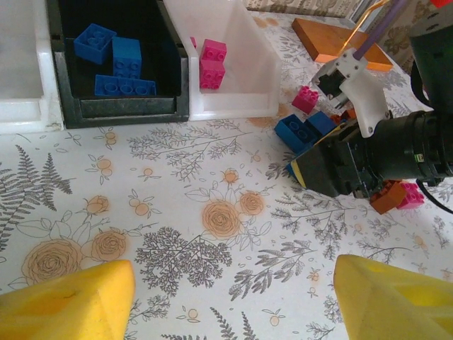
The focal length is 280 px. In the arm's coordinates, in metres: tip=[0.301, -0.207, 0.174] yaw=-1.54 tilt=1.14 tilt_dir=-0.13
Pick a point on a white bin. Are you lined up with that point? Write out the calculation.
White bin: at (249, 74)
Going straight down, the gripper lands at: (168, 332)
Error right in the image ≈ 0.065 m
Error up in the image ≈ 0.309 m
Image right, in the arm's axes = (cos(yaw), sin(yaw)) = (cos(-1.54), sin(-1.54)) = (0.031, -1.000)
Image up, in the arm's axes = (-sin(yaw), cos(yaw)) = (1.000, 0.031)
Move = error right · image right + error up · image up = 0.065 · (0.031, -1.000) + 0.309 · (1.000, 0.031) = (0.311, -0.055) m
Target = tip + move = (0.301, -0.207) + (0.311, -0.055) = (0.612, -0.262) m
Distance to move = √(0.311² + (-0.055)²) = 0.316 m
Lined up (within 0.02 m)? 0.316 ≥ 0.02, so no
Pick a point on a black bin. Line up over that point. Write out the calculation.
Black bin: at (117, 108)
Going straight down, the gripper lands at: (168, 332)
Error right in the image ≈ -0.080 m
Error up in the image ≈ 0.183 m
Image right, in the arm's axes = (cos(yaw), sin(yaw)) = (cos(-1.54), sin(-1.54)) = (0.031, -1.000)
Image up, in the arm's axes = (-sin(yaw), cos(yaw)) = (1.000, 0.031)
Move = error right · image right + error up · image up = -0.080 · (0.031, -1.000) + 0.183 · (1.000, 0.031) = (0.181, 0.086) m
Target = tip + move = (0.301, -0.207) + (0.181, 0.086) = (0.482, -0.121) m
Distance to move = √(0.181² + 0.086²) = 0.200 m
Already lined up (within 0.02 m)? 0.200 ≥ 0.02, so no
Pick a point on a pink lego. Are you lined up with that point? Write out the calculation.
Pink lego: at (306, 98)
Going straight down, the gripper lands at: (168, 332)
Error right in the image ≈ 0.162 m
Error up in the image ≈ 0.310 m
Image right, in the arm's axes = (cos(yaw), sin(yaw)) = (cos(-1.54), sin(-1.54)) = (0.031, -1.000)
Image up, in the arm's axes = (-sin(yaw), cos(yaw)) = (1.000, 0.031)
Move = error right · image right + error up · image up = 0.162 · (0.031, -1.000) + 0.310 · (1.000, 0.031) = (0.315, -0.152) m
Target = tip + move = (0.301, -0.207) + (0.315, -0.152) = (0.616, -0.359) m
Distance to move = √(0.315² + (-0.152)²) = 0.350 m
Lined up (within 0.02 m)? 0.350 ≥ 0.02, so no
